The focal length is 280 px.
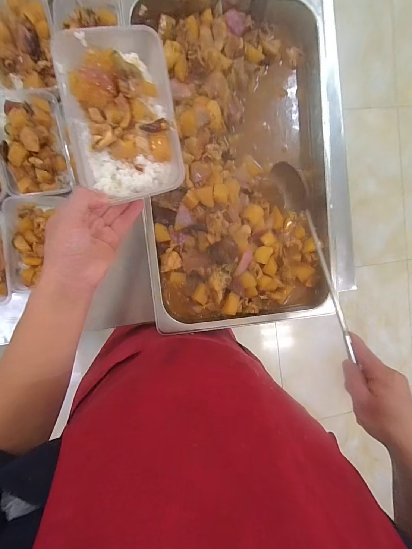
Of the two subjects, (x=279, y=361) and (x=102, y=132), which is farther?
(x=279, y=361)

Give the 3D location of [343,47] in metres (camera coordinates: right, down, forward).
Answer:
(0.722, -1.159, 1.648)

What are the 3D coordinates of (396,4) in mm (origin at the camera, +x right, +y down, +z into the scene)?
(956, -1327, 1608)

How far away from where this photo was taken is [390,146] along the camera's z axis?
1536 millimetres

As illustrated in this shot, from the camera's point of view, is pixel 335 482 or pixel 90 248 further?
pixel 90 248

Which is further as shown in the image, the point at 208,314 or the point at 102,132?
the point at 208,314

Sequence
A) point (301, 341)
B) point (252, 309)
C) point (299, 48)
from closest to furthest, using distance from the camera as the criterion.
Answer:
1. point (252, 309)
2. point (299, 48)
3. point (301, 341)

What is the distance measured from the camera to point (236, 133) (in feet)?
1.75

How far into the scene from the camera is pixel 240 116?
530 mm

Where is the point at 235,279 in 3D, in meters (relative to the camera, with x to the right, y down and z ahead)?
(0.051, 0.013, 0.487)

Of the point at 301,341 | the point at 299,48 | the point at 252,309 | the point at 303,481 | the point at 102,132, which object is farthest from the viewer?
the point at 301,341

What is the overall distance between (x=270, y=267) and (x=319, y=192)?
15.9cm

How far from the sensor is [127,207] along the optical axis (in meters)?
0.39

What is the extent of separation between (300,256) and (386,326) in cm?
128.6

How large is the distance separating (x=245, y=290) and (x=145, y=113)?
0.29m

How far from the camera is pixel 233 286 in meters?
0.49

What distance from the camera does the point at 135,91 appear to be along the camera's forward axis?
328mm

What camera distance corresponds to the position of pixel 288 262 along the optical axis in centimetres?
53.7

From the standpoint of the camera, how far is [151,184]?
1.180ft

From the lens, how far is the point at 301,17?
1.798ft

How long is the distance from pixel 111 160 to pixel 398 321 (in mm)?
1674

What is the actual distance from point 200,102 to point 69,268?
336 mm

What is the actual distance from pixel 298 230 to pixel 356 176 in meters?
1.31
